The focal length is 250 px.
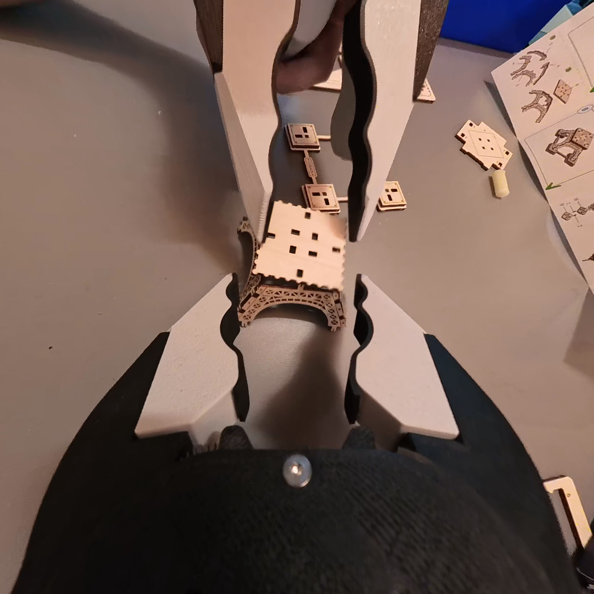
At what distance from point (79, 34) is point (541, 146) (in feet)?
1.365

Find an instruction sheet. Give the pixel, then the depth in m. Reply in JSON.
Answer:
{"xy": [553, 106], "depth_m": 0.252}

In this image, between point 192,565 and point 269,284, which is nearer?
point 192,565

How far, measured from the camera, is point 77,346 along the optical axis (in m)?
0.125

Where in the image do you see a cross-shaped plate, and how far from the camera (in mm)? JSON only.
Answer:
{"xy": [484, 146], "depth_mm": 248}

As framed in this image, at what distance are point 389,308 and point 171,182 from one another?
0.158m

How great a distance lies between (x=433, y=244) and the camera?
0.650 ft

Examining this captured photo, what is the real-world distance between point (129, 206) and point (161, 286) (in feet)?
0.187

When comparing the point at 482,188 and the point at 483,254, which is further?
the point at 482,188

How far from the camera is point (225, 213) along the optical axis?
0.166m

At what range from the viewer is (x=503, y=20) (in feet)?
0.958

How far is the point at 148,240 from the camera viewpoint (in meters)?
0.150

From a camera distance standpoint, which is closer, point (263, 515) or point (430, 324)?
point (263, 515)

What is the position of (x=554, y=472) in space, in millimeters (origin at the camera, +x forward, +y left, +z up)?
(160, -165, -112)

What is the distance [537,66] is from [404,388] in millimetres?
394

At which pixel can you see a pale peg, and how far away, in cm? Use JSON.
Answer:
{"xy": [498, 183], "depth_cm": 22.9}

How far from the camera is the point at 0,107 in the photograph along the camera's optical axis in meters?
0.154

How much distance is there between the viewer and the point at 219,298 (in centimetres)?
10.7

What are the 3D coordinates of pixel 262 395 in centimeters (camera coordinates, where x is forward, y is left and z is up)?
(13.7, 1.9, -5.4)

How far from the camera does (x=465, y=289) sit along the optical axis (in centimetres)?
19.1
